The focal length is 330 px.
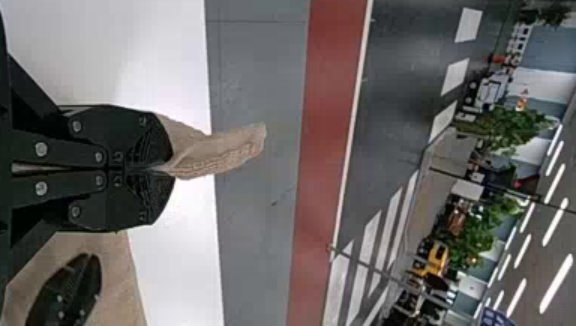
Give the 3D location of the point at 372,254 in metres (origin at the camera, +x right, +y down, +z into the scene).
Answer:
(1.431, 1.550, 5.483)

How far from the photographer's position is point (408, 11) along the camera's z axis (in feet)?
11.47

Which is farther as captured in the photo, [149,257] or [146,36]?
[149,257]

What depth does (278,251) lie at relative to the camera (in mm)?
2686

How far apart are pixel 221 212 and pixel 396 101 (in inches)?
116.84

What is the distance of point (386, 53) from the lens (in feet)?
10.95

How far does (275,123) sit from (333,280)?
2749 mm

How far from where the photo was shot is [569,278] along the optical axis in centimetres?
502.7

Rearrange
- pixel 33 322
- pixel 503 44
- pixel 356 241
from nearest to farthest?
pixel 33 322 → pixel 356 241 → pixel 503 44

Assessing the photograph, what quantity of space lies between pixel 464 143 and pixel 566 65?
19.817 feet

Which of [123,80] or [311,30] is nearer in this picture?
[123,80]

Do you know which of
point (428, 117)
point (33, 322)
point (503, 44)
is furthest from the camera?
point (503, 44)

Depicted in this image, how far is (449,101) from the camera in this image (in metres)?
6.87

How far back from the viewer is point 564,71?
11475 millimetres

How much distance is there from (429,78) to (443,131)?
262.9cm

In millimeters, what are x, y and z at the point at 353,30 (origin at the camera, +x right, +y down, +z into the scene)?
(522, -1058, 2622)

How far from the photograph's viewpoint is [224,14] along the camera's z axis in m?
1.53

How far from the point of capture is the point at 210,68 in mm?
1567

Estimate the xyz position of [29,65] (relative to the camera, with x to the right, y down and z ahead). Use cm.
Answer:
(-29.4, -11.1, 36.4)

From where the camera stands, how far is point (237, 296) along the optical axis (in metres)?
2.37

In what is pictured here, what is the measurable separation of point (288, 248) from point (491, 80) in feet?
24.81

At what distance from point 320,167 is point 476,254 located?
28.351ft

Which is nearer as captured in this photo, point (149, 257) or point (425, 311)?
point (149, 257)
